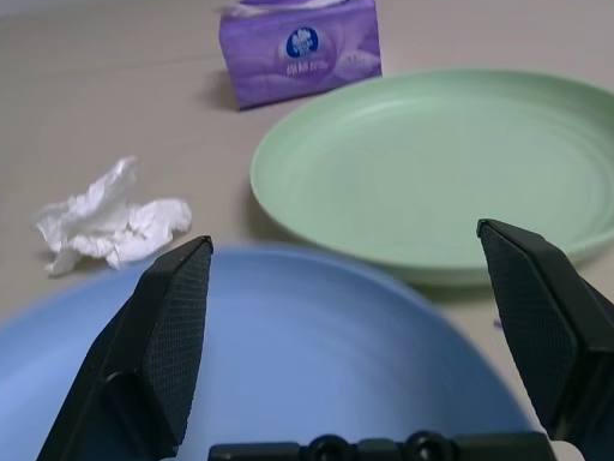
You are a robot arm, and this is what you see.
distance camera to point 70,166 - 329mm
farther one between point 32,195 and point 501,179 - point 32,195
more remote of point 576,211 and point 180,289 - point 576,211
